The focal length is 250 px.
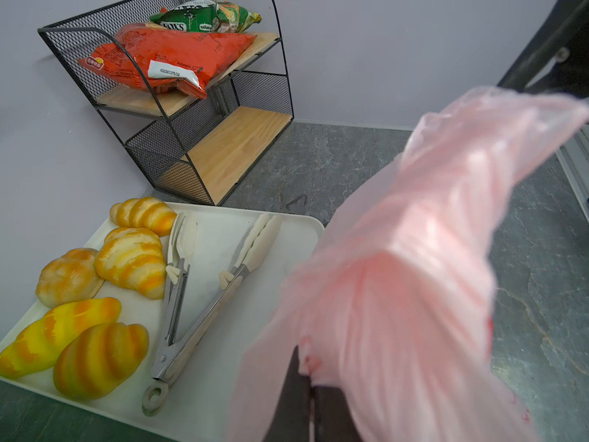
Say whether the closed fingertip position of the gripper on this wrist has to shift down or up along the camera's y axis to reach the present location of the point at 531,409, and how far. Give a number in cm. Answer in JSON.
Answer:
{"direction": "down", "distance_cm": 11.5}

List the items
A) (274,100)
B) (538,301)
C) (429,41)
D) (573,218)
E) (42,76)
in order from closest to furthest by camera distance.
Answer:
(538,301) → (573,218) → (42,76) → (429,41) → (274,100)

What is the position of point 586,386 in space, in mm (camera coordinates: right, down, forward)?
(280, 148, 225)

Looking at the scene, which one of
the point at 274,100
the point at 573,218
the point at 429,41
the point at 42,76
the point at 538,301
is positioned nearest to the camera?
the point at 538,301

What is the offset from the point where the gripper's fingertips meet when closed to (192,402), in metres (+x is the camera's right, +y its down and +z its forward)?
(-0.109, 0.126, 0.171)

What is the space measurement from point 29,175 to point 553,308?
68.8cm

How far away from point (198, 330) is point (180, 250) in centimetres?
11.7

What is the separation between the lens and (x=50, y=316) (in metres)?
0.312

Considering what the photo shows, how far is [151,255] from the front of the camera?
35.6 cm

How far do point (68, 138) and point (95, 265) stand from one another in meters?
0.197

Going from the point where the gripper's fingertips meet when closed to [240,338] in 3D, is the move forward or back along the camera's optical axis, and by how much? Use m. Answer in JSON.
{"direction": "forward", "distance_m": 0.204}

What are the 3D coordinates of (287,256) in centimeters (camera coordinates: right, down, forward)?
(-0.9, 4.7, 35.6)

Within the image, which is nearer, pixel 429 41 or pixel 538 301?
pixel 538 301

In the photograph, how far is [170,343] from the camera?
0.280m

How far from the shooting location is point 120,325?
302mm

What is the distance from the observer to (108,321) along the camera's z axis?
0.323 m

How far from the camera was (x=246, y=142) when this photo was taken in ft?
1.765

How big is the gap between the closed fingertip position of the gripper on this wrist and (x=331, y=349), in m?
0.033

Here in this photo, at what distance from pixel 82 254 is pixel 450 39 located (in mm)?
680

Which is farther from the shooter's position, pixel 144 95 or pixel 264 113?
pixel 264 113

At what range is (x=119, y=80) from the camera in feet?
1.063

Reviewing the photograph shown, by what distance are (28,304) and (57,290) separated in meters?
0.100

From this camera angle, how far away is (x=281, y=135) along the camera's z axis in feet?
1.846

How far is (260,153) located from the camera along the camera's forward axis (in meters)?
0.513

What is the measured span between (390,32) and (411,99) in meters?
0.125

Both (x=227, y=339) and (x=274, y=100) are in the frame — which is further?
(x=274, y=100)

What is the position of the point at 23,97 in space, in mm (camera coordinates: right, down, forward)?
(-363, -155, 350)
